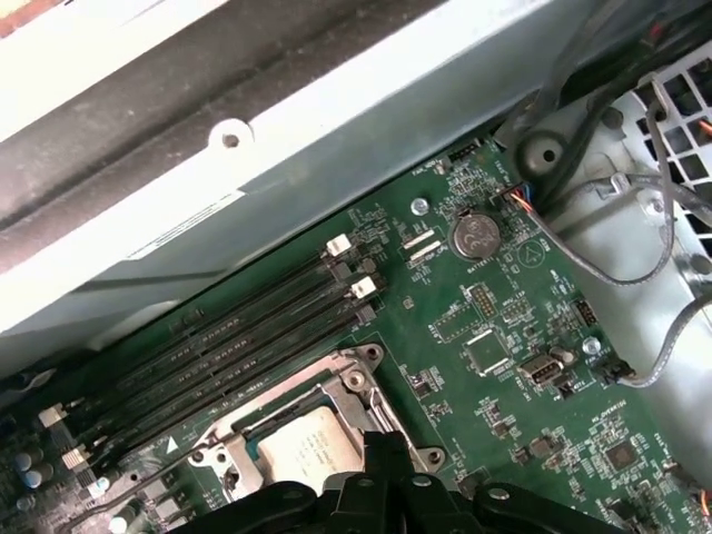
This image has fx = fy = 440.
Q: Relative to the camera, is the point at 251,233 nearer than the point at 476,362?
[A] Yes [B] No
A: A
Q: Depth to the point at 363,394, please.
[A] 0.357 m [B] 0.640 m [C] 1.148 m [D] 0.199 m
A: D
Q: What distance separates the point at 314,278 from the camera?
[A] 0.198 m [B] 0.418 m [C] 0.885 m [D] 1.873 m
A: A
